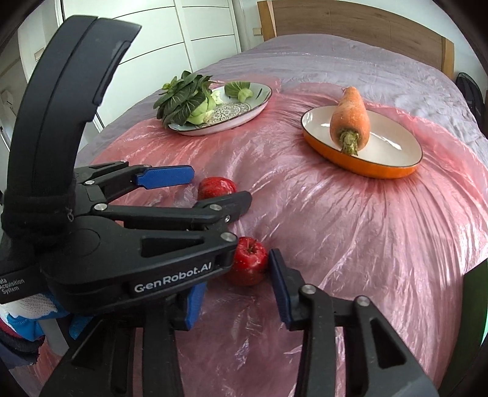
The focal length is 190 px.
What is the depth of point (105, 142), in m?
0.336
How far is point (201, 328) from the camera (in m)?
0.099
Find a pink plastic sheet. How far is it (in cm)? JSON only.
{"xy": [299, 192], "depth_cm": 15.6}
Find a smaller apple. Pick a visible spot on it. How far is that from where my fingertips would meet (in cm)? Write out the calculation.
Where the fingertips would meet: pixel (239, 256), depth ~ 12.9 cm
Smaller apple: pixel (249, 266), depth ~ 10.6 cm
Ahead = object depth - fingertip depth = 10.6 - 12.9 = -2.3 cm
Right of the fingertips ~ 0.6 cm
Down from the fingertips ~ 0.0 cm
Total distance = sqrt(ahead**2 + right**2 + down**2) = sqrt((-2.3)**2 + 0.6**2 + 0.0**2) = 2.4 cm
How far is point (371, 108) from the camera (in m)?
0.222
